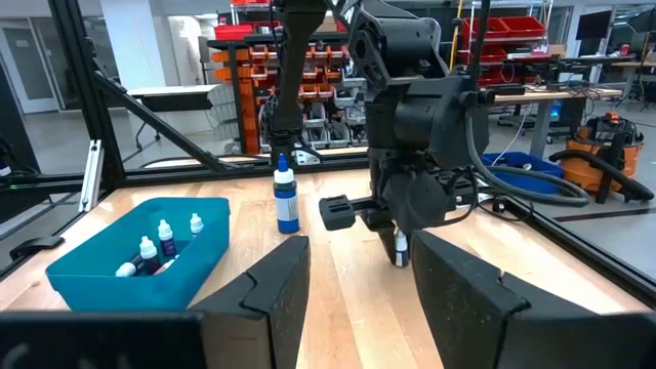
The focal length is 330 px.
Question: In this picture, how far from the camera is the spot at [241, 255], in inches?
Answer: 18.0 inches

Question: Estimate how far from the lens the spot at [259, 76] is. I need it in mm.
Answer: 2313 millimeters

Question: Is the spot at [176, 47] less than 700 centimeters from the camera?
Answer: yes

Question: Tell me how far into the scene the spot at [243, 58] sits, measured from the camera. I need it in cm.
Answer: 236.2 centimeters

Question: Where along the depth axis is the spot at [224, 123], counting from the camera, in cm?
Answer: 284.6 centimeters

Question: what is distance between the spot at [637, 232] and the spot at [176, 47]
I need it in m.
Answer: 4.455 meters

